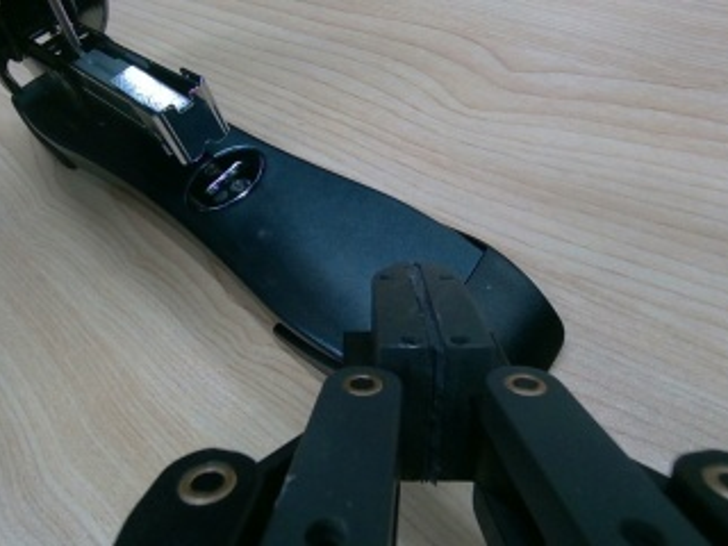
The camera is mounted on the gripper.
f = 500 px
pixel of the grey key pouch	Not in this picture
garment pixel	Not in view
